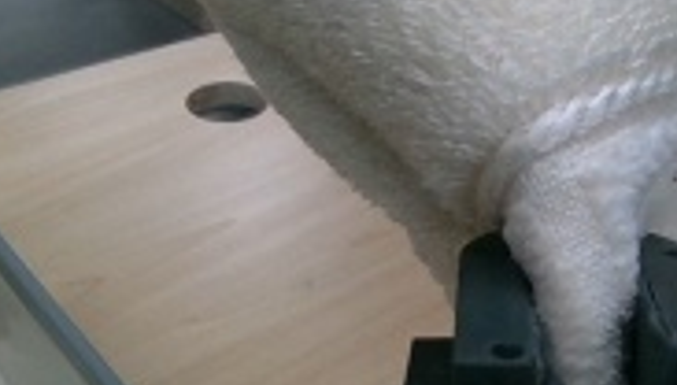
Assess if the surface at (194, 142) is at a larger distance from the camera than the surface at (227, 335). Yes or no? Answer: yes
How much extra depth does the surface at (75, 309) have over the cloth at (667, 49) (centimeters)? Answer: 27.9 cm
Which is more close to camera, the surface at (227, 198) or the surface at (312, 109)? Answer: the surface at (312, 109)
